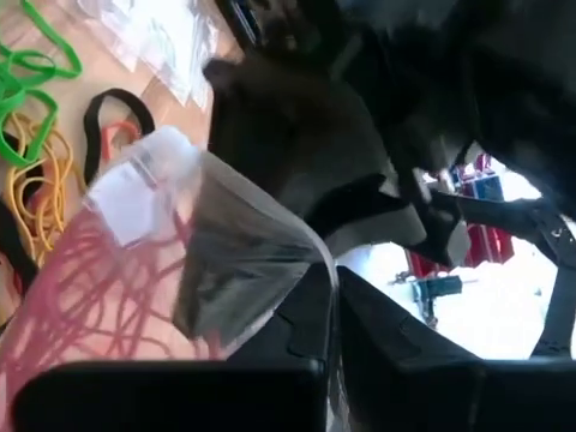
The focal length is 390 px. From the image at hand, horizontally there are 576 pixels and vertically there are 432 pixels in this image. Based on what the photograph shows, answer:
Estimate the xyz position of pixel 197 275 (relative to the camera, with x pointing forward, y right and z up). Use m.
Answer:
(0.113, -0.026, -0.017)

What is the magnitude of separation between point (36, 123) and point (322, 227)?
231 mm

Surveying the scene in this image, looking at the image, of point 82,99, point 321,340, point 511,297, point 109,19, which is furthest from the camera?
point 511,297

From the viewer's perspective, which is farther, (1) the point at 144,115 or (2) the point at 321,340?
(1) the point at 144,115

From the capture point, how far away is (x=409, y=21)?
10.4cm

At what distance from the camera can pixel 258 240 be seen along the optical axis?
11.3 cm

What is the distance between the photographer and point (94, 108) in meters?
0.306

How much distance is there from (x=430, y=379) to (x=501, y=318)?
4.223 meters

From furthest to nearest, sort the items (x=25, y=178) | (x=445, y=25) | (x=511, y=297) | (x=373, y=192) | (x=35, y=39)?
(x=511, y=297) → (x=35, y=39) → (x=25, y=178) → (x=373, y=192) → (x=445, y=25)

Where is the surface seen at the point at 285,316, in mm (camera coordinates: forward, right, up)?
(73, -1, -19)

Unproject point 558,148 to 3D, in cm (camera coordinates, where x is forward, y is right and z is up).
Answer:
(9.8, 7.0, 1.8)

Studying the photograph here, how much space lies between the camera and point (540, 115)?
9.6 centimetres

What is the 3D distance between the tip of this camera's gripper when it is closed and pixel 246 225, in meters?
0.030

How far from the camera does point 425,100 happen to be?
0.120 meters

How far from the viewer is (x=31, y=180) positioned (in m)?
0.238

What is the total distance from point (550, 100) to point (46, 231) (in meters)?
0.263

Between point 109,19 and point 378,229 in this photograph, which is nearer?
point 378,229

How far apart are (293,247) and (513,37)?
7.8cm

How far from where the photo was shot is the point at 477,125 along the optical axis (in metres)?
0.121

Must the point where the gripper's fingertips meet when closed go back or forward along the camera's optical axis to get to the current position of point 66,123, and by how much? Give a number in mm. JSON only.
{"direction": "forward", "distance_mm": 176}

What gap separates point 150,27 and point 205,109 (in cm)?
10.2

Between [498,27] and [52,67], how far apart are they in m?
0.293

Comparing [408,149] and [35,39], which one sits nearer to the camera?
[408,149]

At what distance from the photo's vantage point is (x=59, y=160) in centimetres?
26.9

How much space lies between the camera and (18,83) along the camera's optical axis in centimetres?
25.2

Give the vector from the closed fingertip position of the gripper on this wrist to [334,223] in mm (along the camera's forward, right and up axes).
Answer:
(20, 3, 17)

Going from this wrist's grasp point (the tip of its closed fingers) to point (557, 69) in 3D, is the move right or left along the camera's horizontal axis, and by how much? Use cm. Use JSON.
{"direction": "right", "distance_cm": 4.9}
